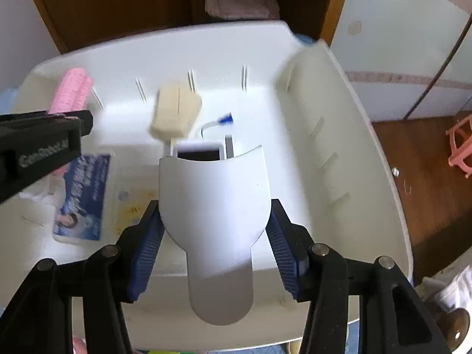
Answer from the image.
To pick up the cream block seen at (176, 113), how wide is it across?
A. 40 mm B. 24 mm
A
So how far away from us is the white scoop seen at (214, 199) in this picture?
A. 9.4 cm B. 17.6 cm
A
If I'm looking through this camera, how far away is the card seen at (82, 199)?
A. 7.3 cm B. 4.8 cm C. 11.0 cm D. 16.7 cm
D
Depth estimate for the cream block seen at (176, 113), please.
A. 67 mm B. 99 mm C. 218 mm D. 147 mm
C
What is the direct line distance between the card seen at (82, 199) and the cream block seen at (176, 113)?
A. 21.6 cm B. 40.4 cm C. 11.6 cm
C
